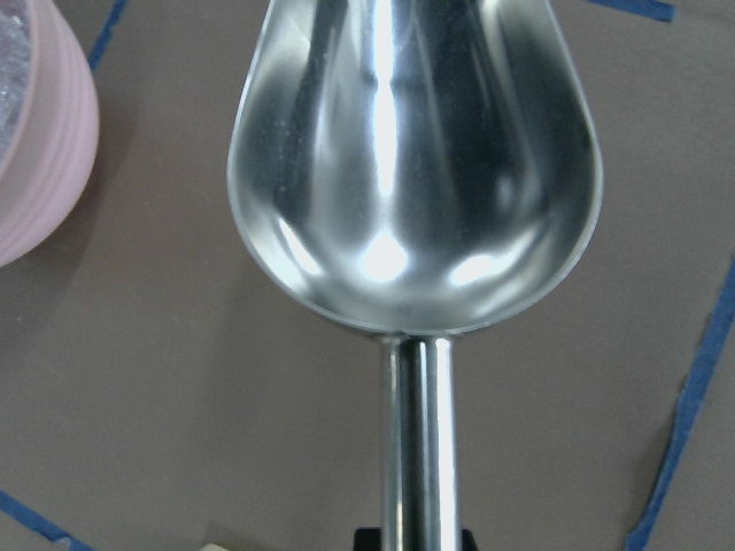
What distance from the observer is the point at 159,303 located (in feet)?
1.022

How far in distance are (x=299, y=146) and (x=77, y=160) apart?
0.519 ft

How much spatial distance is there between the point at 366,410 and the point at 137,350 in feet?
0.459

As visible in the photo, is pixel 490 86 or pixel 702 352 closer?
pixel 490 86

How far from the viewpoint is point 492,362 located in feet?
0.896

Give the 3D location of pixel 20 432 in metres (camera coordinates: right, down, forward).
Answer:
(-0.209, 0.095, 0.317)

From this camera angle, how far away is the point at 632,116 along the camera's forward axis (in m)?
0.278

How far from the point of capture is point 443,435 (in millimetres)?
115

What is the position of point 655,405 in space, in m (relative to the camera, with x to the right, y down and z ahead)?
(0.138, 0.064, 0.256)

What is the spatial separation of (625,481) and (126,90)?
361 millimetres

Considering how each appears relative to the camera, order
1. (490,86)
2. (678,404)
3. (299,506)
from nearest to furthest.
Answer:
1. (490,86)
2. (678,404)
3. (299,506)

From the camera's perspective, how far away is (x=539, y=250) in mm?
157

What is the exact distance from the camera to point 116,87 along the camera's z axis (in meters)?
0.338

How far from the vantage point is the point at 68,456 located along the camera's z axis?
12.15 inches

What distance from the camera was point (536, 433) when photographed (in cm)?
26.4

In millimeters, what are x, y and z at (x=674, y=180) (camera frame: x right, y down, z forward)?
(155, -47, 269)

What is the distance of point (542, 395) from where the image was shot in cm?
26.6

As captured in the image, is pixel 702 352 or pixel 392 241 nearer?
pixel 392 241

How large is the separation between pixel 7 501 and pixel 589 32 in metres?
0.427

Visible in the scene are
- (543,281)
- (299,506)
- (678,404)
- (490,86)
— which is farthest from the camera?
(299,506)

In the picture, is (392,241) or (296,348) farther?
(296,348)

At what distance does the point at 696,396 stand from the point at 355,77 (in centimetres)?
21.7

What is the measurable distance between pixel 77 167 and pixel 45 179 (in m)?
0.023
